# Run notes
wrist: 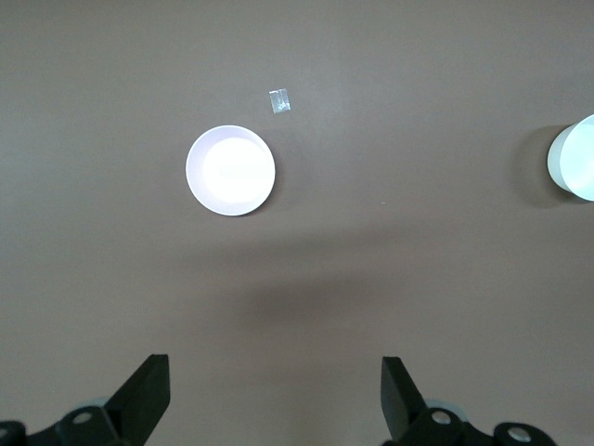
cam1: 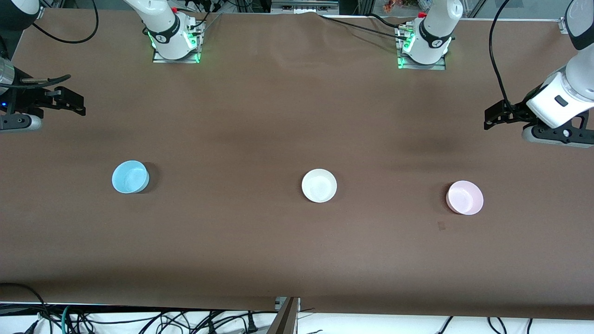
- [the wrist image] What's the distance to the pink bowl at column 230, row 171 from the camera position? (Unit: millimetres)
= 519
